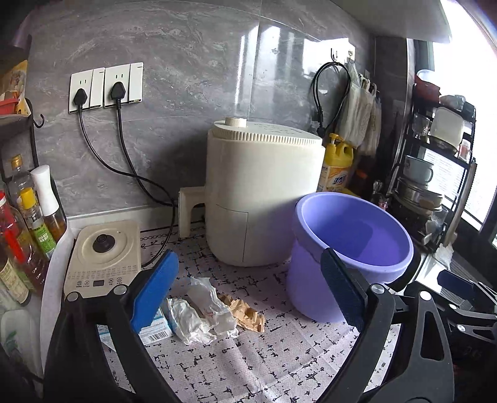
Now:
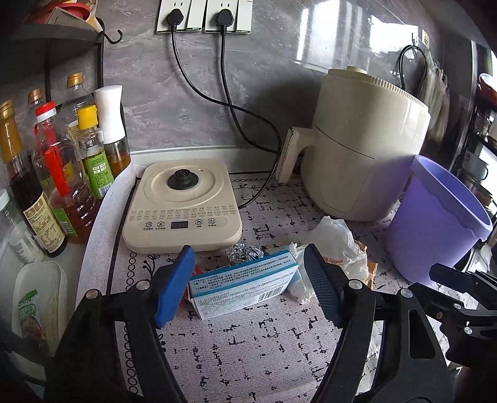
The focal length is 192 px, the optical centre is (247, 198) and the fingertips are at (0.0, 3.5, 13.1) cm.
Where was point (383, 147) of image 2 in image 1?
[257, 199]
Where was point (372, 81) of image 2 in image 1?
[240, 136]
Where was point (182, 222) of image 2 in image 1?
[100, 280]
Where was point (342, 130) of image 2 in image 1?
[217, 190]
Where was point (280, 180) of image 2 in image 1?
[181, 235]
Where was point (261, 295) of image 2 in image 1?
[148, 336]
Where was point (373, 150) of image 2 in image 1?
[246, 204]
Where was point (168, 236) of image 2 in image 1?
[91, 292]
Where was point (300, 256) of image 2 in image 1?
[177, 309]
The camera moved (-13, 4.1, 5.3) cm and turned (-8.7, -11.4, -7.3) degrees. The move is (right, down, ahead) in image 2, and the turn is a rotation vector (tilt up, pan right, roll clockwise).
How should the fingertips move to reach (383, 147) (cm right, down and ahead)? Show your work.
Same point in image 1: (257, 199)
Lens distortion: too large to triangulate
Estimated depth: about 22.5 cm
Right of the camera: about 20.1 cm
Down from the camera: about -7.7 cm
From the fingertips = (right, down, depth) - fingertips = (20.1, -7.7, 22.5) - (0.0, 3.5, 13.1) = (20.1, -11.2, 9.4) cm
Between the fingers? no
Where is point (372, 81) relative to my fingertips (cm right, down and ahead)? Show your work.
Same point in image 1: (240, 136)
Lens distortion: too large to triangulate
Estimated depth: about 18.5 cm
Right of the camera: about 17.4 cm
Down from the camera: about -16.4 cm
From the fingertips = (right, down, depth) - fingertips = (17.4, -16.4, 18.5) - (0.0, 3.5, 13.1) = (17.4, -19.9, 5.4) cm
Between the fingers? no
